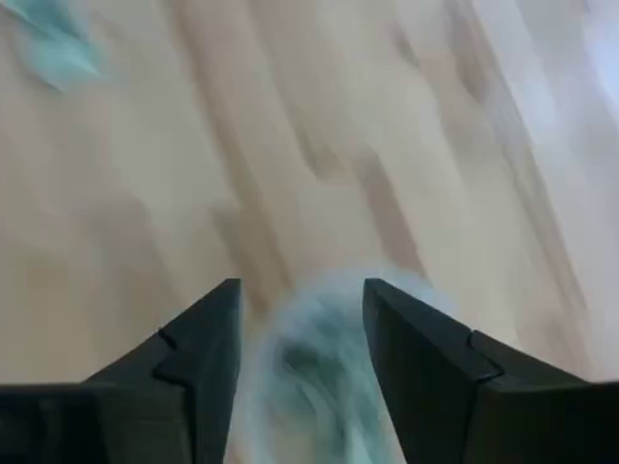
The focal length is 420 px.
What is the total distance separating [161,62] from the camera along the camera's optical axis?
7.99 inches

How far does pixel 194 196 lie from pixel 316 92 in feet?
0.289

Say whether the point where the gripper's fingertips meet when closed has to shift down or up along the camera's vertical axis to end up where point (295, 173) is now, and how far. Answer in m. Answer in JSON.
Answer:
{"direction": "up", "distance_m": 0.049}

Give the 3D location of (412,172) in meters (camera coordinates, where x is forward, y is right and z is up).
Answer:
(0.244, 0.058, 0.034)

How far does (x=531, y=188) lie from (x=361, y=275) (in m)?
0.127

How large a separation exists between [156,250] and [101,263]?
2.6 centimetres

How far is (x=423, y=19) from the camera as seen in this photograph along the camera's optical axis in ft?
0.835

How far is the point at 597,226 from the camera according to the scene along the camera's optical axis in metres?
0.284

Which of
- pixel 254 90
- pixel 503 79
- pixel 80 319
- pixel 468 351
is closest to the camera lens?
pixel 468 351

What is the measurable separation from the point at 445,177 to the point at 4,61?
235mm

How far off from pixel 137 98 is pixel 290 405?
0.171 meters

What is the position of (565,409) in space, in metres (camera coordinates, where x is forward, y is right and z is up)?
(0.047, 0.027, -0.019)

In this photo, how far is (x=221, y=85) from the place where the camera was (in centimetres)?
21.2

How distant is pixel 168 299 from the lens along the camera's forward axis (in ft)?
0.643

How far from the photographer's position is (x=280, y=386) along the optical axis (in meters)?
0.211

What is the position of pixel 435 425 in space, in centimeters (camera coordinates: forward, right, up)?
(7.4, 2.1, -3.3)

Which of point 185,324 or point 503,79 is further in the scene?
point 503,79

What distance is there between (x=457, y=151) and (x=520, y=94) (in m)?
0.062

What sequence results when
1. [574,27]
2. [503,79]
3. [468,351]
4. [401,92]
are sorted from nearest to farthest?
[468,351] < [401,92] < [503,79] < [574,27]

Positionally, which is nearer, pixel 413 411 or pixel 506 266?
pixel 413 411

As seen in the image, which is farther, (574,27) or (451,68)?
(574,27)

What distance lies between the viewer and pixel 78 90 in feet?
0.620

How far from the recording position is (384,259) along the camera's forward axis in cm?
23.4

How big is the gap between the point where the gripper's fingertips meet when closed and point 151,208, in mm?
120

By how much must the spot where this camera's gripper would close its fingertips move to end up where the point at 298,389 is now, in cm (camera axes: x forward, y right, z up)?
(10.4, -0.7, -6.2)

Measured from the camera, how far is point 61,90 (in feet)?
0.613

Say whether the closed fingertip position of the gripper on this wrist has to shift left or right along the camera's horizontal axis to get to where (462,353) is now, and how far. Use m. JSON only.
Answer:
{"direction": "right", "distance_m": 0.024}
